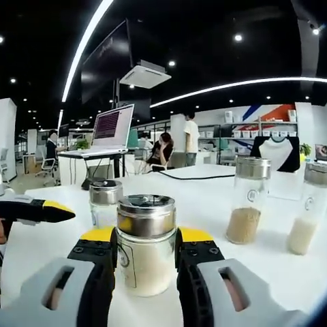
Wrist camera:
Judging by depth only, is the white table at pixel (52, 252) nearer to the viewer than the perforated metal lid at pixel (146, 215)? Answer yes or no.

No.

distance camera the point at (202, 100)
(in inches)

198.1 inches.

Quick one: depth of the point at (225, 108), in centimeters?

484.4 centimeters.

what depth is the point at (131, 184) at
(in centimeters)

49.8 centimeters.

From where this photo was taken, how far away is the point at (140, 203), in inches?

3.8 inches.

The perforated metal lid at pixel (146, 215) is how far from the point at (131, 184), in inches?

16.8 inches.

